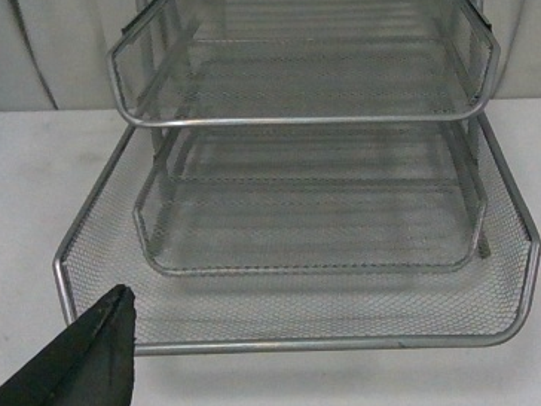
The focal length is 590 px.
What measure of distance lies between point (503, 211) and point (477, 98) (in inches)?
2.86

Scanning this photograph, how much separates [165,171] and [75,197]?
0.203 m

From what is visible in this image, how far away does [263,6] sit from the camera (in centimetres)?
65.9

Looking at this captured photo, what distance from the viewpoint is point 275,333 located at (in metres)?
0.399

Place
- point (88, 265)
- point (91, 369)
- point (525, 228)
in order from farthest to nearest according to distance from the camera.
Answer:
point (88, 265) > point (525, 228) > point (91, 369)

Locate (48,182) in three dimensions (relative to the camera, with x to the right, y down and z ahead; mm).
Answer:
(-233, -23, 635)

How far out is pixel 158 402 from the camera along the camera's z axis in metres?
0.404

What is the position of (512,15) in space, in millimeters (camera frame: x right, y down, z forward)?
(273, -212, 639)

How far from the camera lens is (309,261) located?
1.639 ft

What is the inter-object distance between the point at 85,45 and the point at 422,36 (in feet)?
1.301

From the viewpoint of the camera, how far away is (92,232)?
1.132ft

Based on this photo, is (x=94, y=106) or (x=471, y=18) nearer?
(x=471, y=18)

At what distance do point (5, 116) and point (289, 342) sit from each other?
60.7 cm

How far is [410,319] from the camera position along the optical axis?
1.088 ft

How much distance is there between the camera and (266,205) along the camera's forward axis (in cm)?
57.1

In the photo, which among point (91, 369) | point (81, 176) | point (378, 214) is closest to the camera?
point (91, 369)

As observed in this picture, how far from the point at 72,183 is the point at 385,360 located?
379mm

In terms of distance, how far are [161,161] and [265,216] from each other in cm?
15.2

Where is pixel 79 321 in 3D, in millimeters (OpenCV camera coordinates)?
(-28, 17, 90)

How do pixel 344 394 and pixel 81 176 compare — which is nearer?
pixel 344 394

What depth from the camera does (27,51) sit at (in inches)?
27.92

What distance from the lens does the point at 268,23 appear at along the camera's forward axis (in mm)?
671
